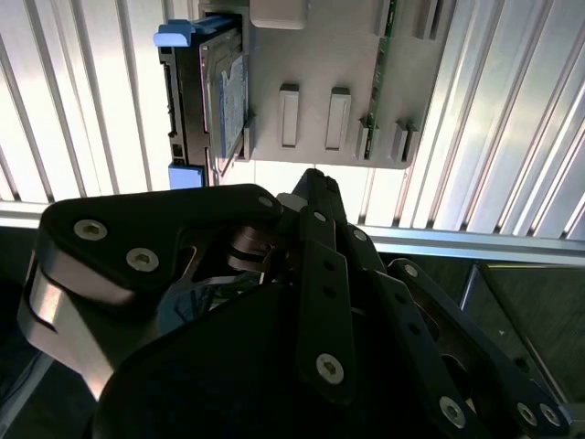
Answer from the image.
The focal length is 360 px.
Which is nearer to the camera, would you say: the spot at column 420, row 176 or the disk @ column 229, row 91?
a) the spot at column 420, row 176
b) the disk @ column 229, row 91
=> b)
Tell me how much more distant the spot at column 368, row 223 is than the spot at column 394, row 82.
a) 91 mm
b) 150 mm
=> a)
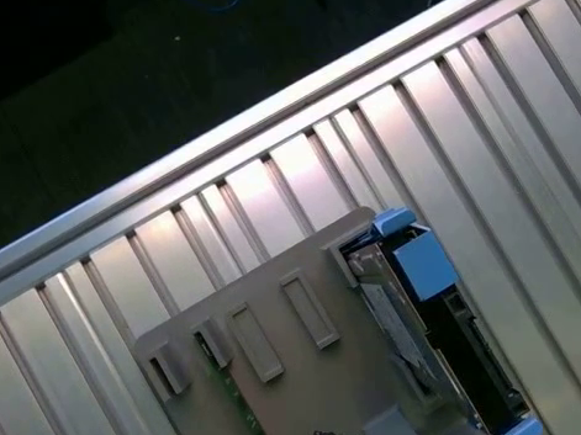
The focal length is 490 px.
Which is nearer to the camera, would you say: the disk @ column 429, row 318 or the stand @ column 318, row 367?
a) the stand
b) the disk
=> b)
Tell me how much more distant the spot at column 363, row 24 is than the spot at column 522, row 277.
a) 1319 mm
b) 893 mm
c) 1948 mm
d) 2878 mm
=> b)
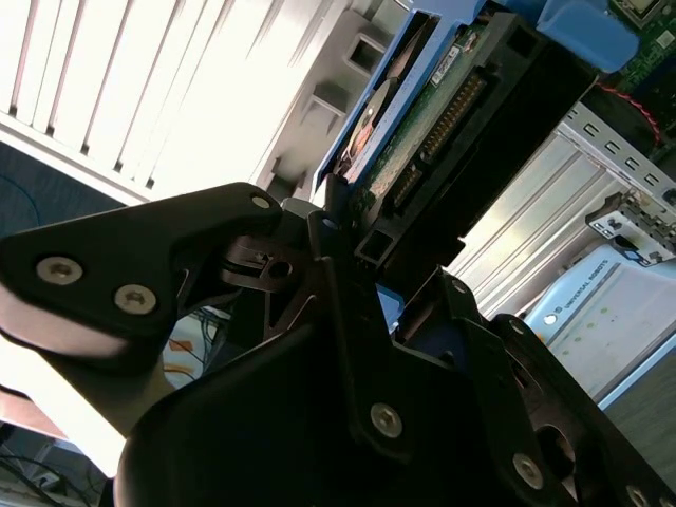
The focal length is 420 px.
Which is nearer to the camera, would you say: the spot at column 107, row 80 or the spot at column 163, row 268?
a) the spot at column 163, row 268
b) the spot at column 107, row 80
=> a)
